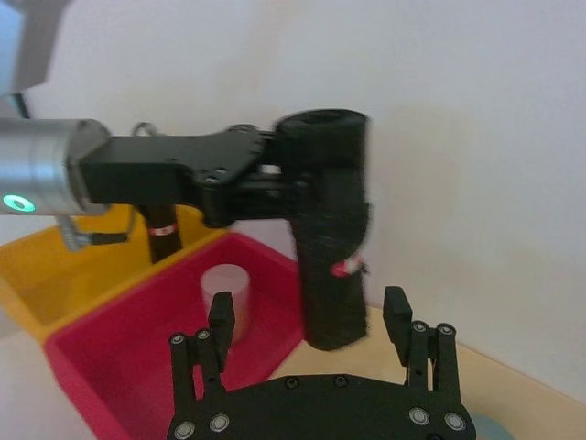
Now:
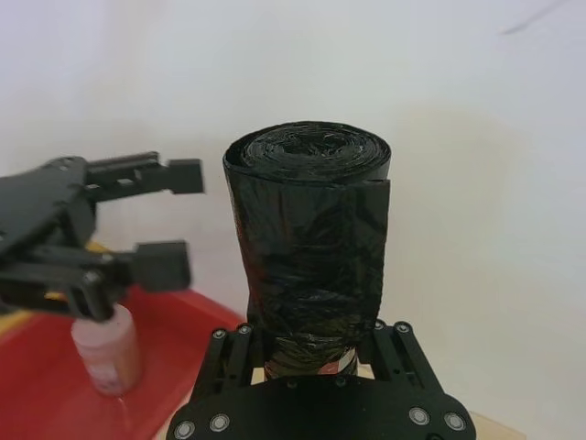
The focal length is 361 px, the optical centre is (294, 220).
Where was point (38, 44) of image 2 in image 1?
[191, 43]
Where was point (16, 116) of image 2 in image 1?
[160, 104]
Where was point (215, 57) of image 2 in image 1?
[350, 49]
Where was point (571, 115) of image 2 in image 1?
out of view
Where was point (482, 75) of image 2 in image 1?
out of view
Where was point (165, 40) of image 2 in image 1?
[304, 36]
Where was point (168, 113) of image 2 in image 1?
[298, 99]
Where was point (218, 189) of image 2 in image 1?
hidden
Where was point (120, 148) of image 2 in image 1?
hidden
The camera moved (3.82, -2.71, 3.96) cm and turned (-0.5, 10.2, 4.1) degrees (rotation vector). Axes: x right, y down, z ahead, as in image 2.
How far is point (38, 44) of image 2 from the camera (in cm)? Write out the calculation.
Match in image 1: (191, 43)
Lens distortion: small
Without the rotation = (191, 43) rotated by (0.5, -10.2, -4.1) degrees = (102, 37)
Parallax in x = 102 - 38 = 64 px
Pixels from centre = 102 - 294 = -192 px
Depth = (focal length * move right - pixels from centre * move ahead) / parallax = (361 * 3.82 - (-192) * 3.96) / 64 = (1379.02 - (-760.32)) / 64 = 2139.34 / 64 = 33.4 cm
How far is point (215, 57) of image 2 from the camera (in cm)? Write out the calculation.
Match in image 1: (350, 49)
Lens distortion: small
Without the rotation = (350, 49) rotated by (0.5, -10.2, -4.1) degrees = (273, 45)
Parallax in x = 273 - 215 = 58 px
Pixels from centre = 273 - 294 = -21 px
Depth = (focal length * move right - pixels from centre * move ahead) / parallax = (361 * 3.82 - (-21) * 3.96) / 58 = (1379.02 - (-83.16)) / 58 = 1462.18 / 58 = 25.2 cm
